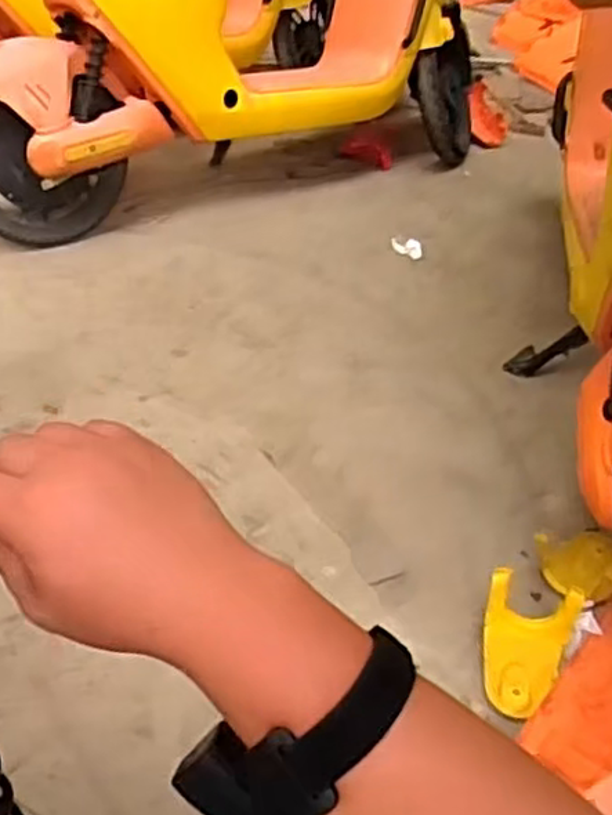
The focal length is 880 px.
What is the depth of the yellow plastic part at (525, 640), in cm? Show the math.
Opposite edges: (566, 593), (523, 720)
Physical size ≈ 16.8 cm
Size in pixels = √((566 - 523)² + (720 - 593)²) = 134 px
Distance from the camera = focal length · physical size / size in pixels = 880 · 16.8 / 134 = 110.3 cm
